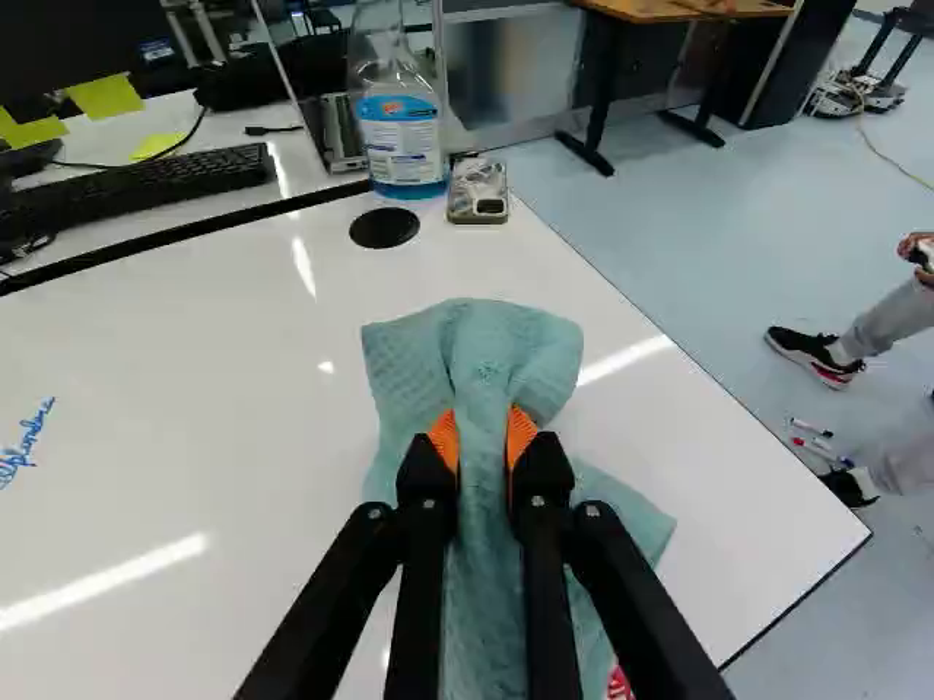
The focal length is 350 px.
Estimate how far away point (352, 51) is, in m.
0.375
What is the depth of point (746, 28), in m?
2.083
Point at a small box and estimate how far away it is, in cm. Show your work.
Location: (480, 190)
Edge pixels: (448, 189), (508, 189)
Size in the image = 508 - 448 = 60 px
Real size ~ 8.2 cm
Distance from the camera = focal length * real size / size in the image = 350 * 8.2 / 60 = 47.8 cm
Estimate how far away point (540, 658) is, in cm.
8.2
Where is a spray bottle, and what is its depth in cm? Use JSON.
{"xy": [403, 131], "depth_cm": 41.6}
